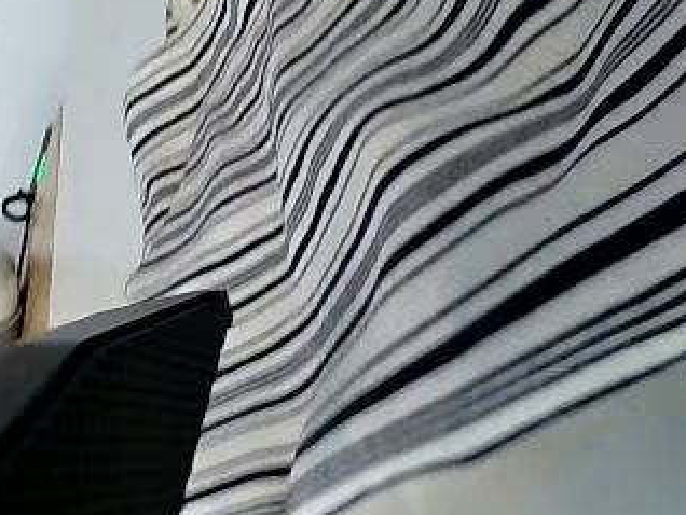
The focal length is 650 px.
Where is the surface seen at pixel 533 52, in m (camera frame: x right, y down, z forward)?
(0.036, -0.039, 0.121)

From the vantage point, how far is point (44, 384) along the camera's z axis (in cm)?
6.8

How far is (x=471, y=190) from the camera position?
0.408ft

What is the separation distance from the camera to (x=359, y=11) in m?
0.189

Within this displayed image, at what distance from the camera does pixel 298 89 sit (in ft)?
0.695

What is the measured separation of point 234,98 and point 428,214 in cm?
15.1

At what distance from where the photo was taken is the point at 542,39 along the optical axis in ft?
0.394

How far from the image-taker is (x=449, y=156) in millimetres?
133

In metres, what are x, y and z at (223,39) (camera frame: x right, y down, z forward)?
(-0.046, -0.087, 0.281)

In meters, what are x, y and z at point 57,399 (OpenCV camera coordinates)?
(-0.026, 0.013, 0.066)

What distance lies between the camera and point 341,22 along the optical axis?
0.646 ft

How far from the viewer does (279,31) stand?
0.768 ft

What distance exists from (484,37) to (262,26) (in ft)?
0.441

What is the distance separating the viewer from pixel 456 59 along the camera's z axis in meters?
0.142
